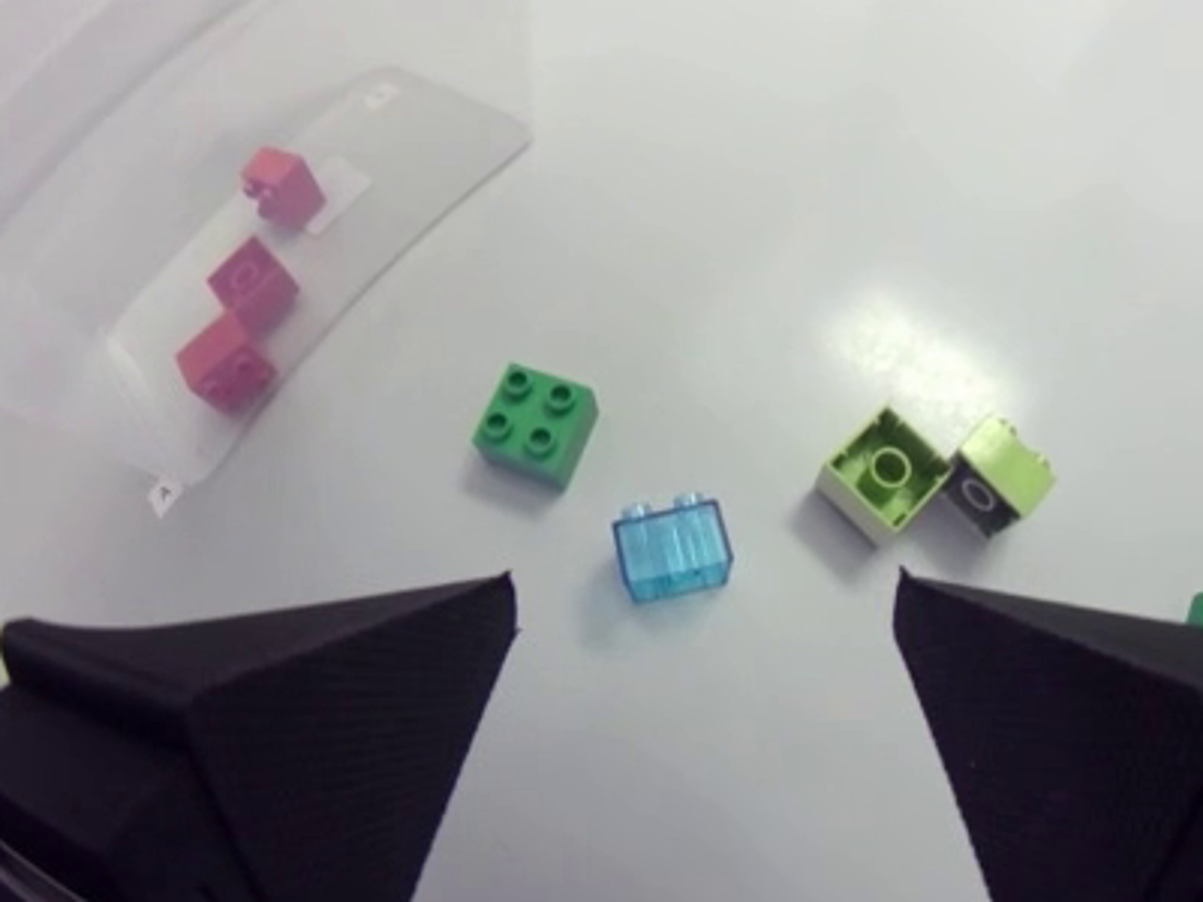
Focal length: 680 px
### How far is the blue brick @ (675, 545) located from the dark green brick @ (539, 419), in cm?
6.4

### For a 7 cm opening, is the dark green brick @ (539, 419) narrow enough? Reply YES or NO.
YES

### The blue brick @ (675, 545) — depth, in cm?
19.1

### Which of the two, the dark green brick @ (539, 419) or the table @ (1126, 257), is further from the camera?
table

